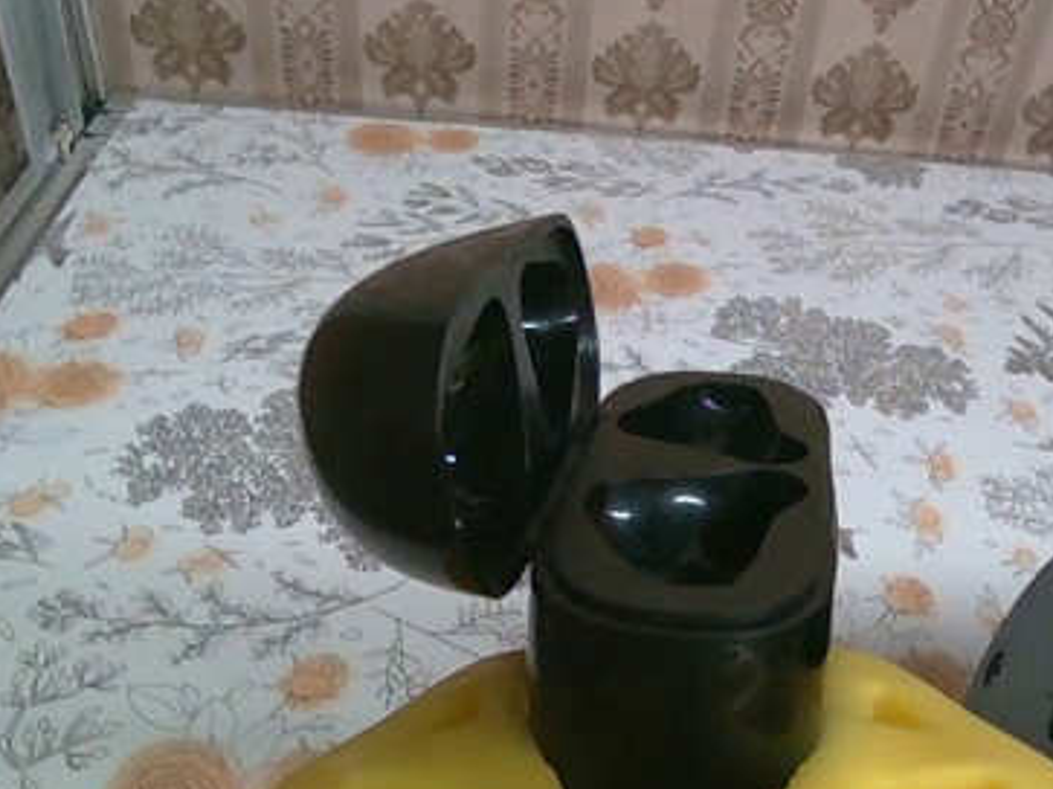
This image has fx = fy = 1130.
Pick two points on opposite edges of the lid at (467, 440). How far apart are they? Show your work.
Physical span ≈ 2.5 cm
Endpoints: (420, 252), (505, 590)
Span in pixels = √((505 − 420)² + (590 − 252)²) = 349 px
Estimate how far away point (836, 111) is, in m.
0.740
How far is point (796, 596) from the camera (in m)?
0.071
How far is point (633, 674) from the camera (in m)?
0.069
